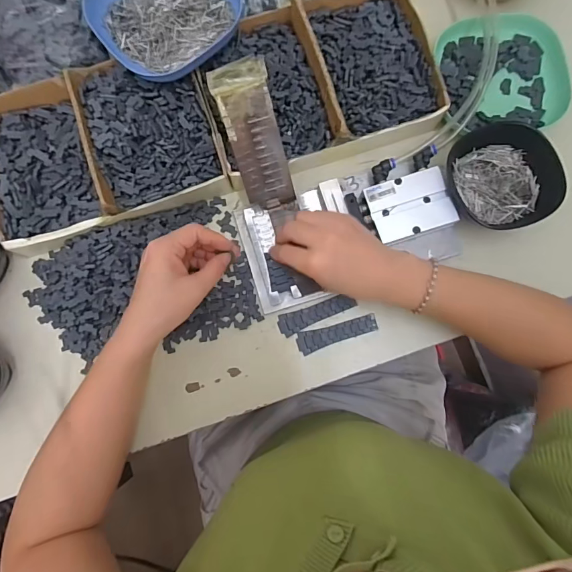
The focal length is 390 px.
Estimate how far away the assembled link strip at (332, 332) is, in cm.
41.6
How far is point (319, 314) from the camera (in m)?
0.418
